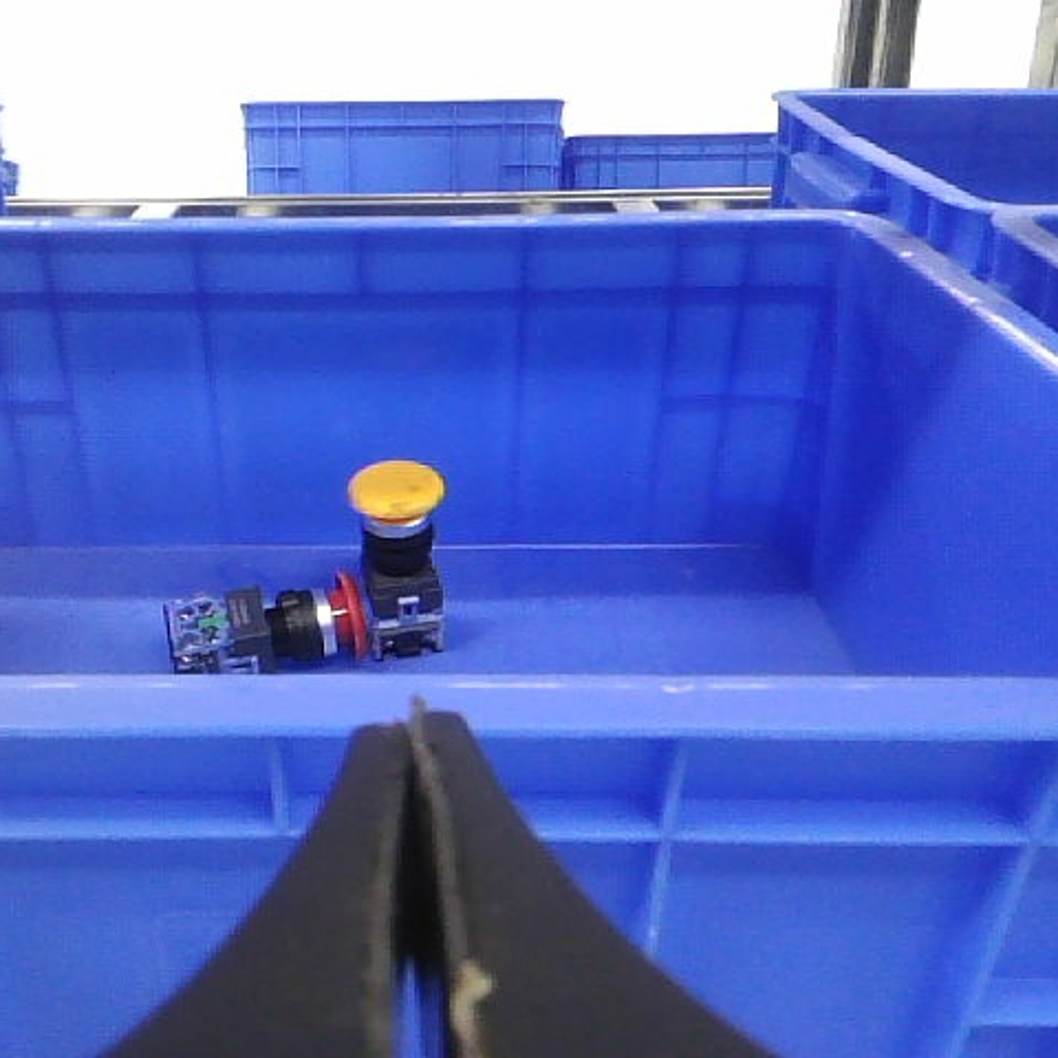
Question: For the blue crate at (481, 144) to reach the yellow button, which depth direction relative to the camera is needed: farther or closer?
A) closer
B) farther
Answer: A) closer

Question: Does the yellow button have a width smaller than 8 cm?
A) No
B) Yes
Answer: B) Yes

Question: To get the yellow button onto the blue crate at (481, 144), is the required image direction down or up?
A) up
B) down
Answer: A) up

